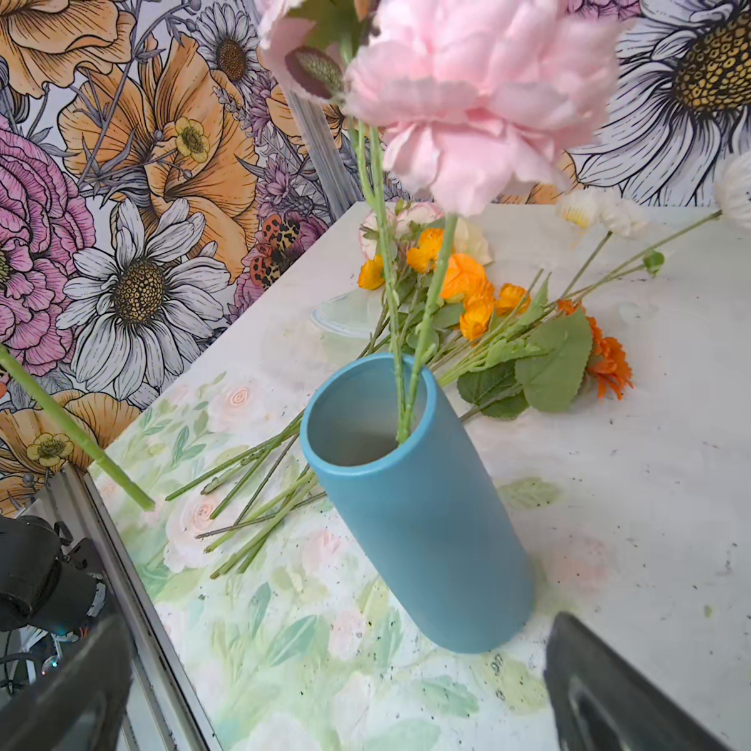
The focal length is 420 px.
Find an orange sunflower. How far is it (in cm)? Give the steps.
Pixel: (171, 152)
Edges: (138, 205), (229, 81)
Apparent size = √((229 − 138)² + (205 − 81)²) = 154 px
Real size ≈ 25.6 cm
Depth = focal length × real size ÷ apparent size = 420 × 25.6 ÷ 154 = 69.8 cm
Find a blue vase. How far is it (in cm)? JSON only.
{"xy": [413, 496], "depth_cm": 18.6}
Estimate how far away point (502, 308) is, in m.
0.475
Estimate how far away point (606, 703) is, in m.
0.071
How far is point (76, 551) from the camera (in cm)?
56.6
